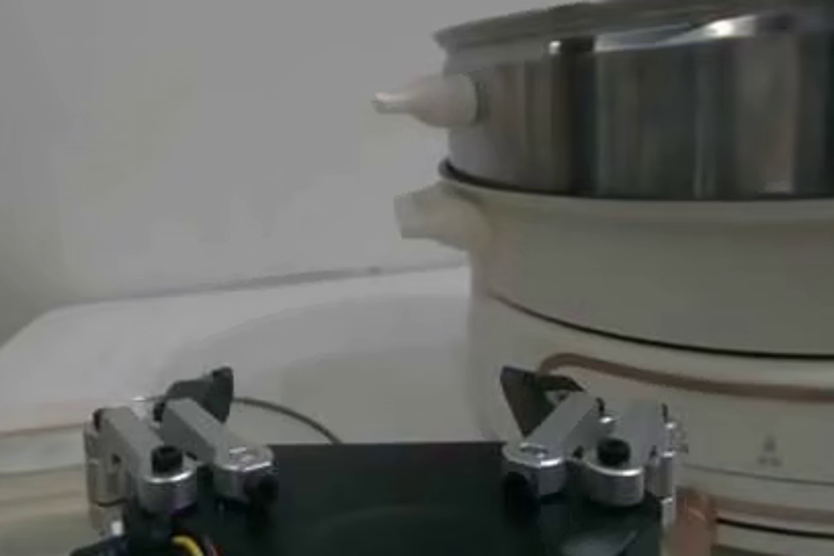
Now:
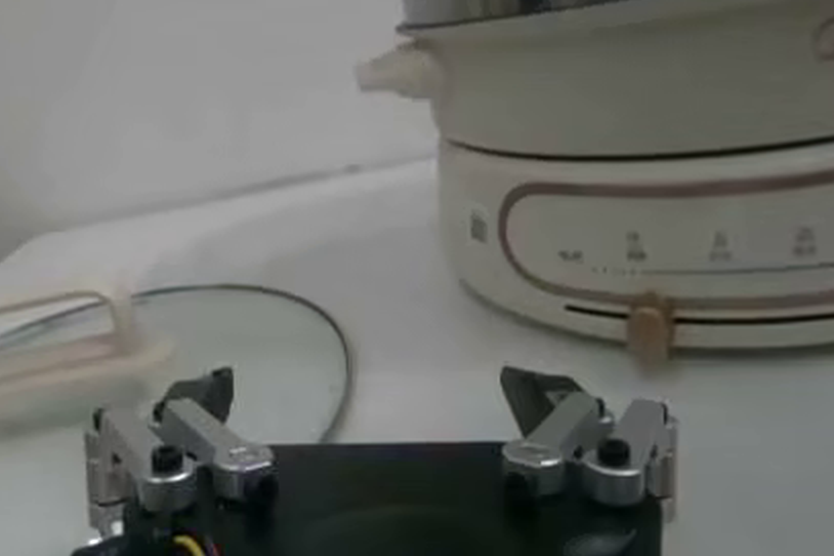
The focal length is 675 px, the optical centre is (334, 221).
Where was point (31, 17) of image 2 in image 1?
[75, 100]
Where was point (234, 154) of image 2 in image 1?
[259, 248]
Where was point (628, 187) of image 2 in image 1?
[672, 379]
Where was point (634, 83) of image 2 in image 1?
[684, 277]
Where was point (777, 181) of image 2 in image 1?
[831, 395]
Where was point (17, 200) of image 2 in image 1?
[39, 274]
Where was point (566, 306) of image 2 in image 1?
hidden
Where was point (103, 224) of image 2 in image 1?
[122, 307]
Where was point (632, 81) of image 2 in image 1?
[682, 275]
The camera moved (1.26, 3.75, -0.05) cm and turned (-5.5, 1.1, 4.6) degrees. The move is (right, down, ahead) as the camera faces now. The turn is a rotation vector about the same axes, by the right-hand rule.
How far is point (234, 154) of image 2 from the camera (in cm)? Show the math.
In image 1: (259, 248)
Lens distortion: small
Corrected for the turn = (259, 248) rotated by (5.5, -1.1, -4.6) degrees = (246, 190)
Disparity in y = 190 - 154 = 36 px
Pixels from centre = 190 - 221 = -31 px
Depth = (focal length × move down - pixels from centre × move ahead) / disparity = (675 × 3.75 - (-31) × (-0.05)) / 36 = (2531.25 - 1.55) / 36 = 2529.7 / 36 = 70.3 cm
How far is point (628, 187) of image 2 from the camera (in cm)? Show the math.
In image 1: (672, 379)
Lens distortion: small
Corrected for the turn = (672, 379) rotated by (5.5, -1.1, -4.6) degrees = (660, 285)
Disparity in y = 285 - 187 = 98 px
Pixels from centre = 285 - 221 = 64 px
Depth = (focal length × move down - pixels from centre × move ahead) / disparity = (675 × 3.75 - 64 × (-0.05)) / 98 = (2531.25 - (-3.2)) / 98 = 2534.45 / 98 = 25.9 cm
